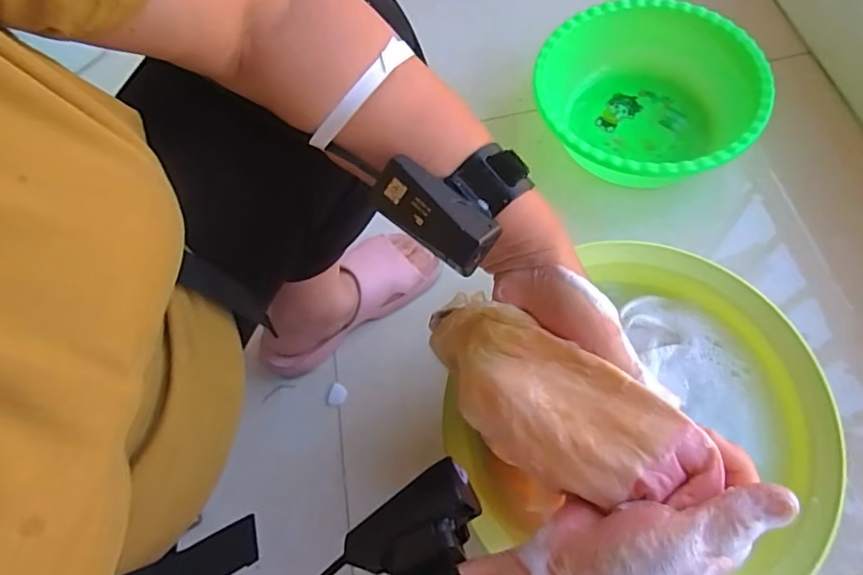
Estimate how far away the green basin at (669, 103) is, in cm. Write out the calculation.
Opposite edges: (532, 92), (775, 92)
Real span ≈ 34.4 cm
Span in the image = 775 - 532 = 243 px
Focal length ≈ 530 px
Distance from the camera = focal length × real span / span in the image = 530 × 34.4 / 243 = 75.0 cm
